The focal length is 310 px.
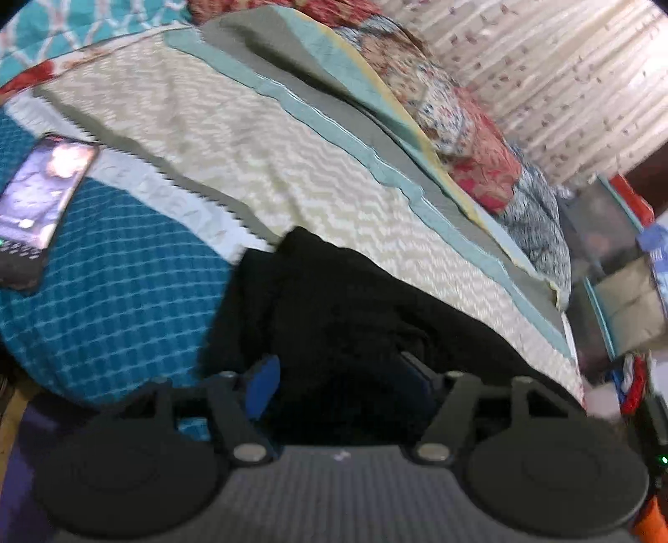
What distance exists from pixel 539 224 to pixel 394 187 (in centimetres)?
68.1

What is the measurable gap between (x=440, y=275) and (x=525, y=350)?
0.270 m

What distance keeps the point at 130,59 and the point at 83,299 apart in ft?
1.203

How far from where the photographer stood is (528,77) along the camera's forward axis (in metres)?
0.965

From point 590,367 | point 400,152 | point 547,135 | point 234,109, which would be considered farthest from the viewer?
point 547,135

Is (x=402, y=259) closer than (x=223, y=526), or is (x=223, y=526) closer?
(x=223, y=526)

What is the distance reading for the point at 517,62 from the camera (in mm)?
931

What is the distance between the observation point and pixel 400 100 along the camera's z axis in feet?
2.024

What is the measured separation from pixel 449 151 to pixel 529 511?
78.4 centimetres

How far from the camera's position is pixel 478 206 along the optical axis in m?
0.755

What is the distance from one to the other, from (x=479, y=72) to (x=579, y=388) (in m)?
1.294

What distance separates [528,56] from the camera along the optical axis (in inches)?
35.06

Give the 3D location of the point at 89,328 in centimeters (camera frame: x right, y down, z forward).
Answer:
(-15.5, 2.5, 14.4)

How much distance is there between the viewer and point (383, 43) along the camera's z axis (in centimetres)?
68.3

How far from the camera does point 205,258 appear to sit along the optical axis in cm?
21.5

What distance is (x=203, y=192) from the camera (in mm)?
241

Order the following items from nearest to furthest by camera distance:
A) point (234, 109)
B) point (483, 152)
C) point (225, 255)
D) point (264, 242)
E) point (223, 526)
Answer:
1. point (223, 526)
2. point (225, 255)
3. point (264, 242)
4. point (234, 109)
5. point (483, 152)

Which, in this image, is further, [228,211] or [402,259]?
[402,259]

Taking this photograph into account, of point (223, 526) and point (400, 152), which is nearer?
point (223, 526)

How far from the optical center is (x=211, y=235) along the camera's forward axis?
0.227 metres

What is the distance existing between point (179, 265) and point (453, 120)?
2.405ft

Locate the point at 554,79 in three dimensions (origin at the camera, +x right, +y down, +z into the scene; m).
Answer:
(0.968, -0.945, 0.924)

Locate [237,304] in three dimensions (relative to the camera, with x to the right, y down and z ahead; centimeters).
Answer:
(-7.4, 1.2, 21.1)
